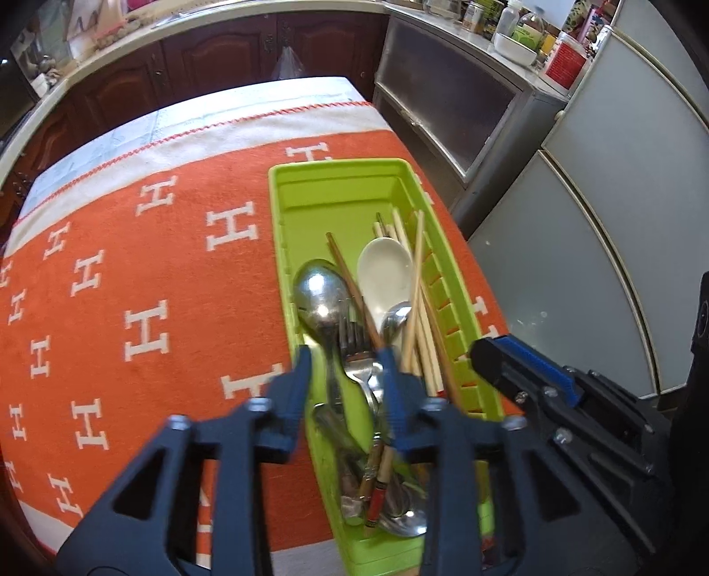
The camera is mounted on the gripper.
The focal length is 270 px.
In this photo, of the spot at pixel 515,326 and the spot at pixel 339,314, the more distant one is the spot at pixel 515,326.
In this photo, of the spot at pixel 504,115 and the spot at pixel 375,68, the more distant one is the spot at pixel 375,68.
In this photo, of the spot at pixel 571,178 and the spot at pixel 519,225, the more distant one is the spot at pixel 519,225.
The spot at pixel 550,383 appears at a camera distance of 82 mm.
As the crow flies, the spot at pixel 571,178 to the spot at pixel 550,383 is 523 mm.
